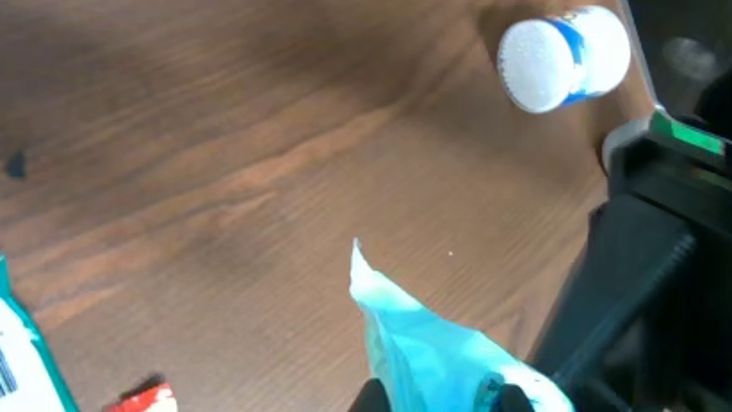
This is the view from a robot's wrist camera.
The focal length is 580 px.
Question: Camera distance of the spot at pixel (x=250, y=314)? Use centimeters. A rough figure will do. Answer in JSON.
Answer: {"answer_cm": 36}

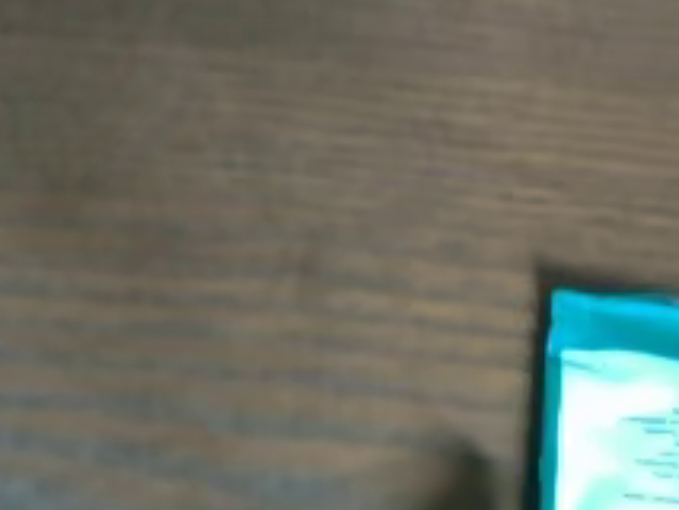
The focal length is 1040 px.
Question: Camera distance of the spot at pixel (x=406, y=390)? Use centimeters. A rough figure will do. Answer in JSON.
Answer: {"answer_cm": 33}

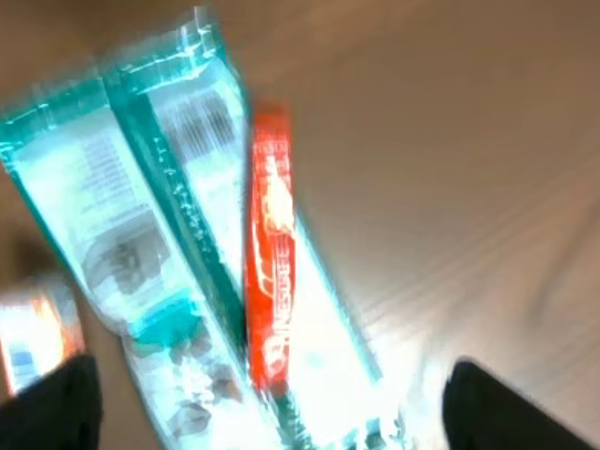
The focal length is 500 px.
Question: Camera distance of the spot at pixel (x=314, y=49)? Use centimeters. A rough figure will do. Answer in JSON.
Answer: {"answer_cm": 29}

